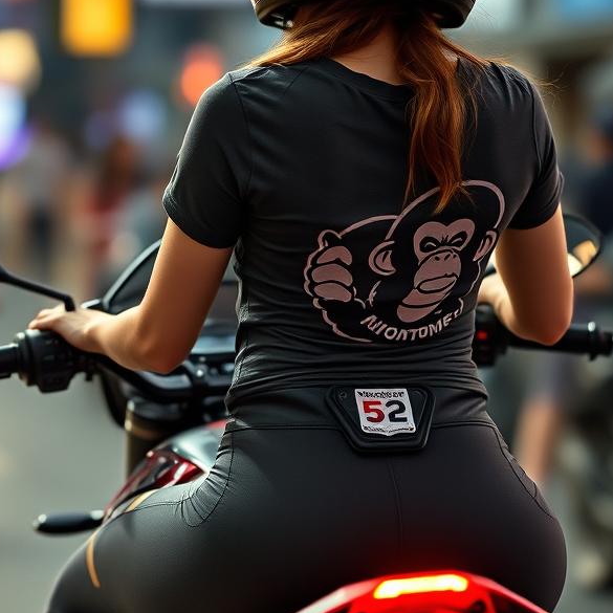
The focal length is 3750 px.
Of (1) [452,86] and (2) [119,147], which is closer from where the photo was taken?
(1) [452,86]

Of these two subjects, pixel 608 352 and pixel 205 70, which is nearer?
pixel 608 352

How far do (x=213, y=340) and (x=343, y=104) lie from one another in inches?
70.2

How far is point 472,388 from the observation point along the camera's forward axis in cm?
544

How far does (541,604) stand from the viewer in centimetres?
537

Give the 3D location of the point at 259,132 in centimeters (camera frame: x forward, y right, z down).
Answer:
(517, -7, -24)

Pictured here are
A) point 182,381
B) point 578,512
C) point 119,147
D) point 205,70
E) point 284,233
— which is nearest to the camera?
point 284,233

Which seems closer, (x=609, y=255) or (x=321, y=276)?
(x=321, y=276)

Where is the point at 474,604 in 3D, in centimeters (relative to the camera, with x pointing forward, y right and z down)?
(484, 22, 38)

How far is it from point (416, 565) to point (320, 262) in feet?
1.50

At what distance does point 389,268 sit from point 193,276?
0.32 meters

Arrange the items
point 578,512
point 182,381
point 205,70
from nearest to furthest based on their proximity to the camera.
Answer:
1. point 182,381
2. point 578,512
3. point 205,70

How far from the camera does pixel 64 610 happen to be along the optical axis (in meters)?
6.08

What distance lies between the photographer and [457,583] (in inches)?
190

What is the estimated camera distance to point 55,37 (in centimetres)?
7758

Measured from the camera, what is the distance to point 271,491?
16.8ft

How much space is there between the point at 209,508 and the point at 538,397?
1282 cm

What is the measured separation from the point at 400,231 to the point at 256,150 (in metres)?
0.24

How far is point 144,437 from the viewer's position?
6722 millimetres

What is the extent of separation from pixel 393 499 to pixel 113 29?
235 ft

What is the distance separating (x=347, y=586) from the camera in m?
4.89

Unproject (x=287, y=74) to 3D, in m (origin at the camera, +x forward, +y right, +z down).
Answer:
(5.24, -0.03, -0.32)

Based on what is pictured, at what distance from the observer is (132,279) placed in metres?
6.64
